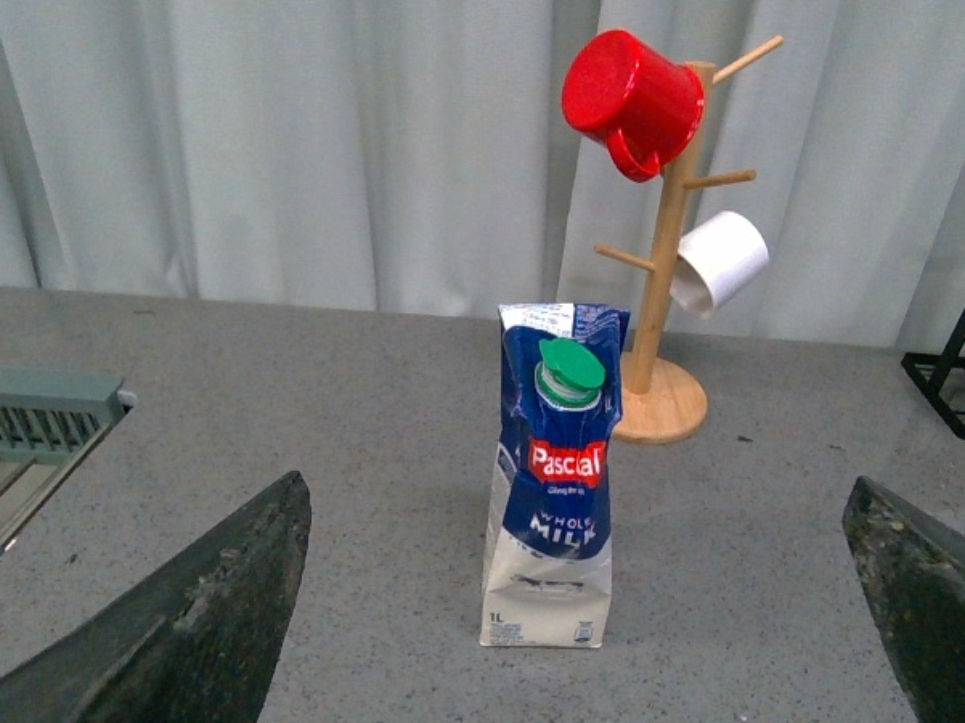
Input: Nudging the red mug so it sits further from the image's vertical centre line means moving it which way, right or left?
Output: right
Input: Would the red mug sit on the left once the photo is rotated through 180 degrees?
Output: yes
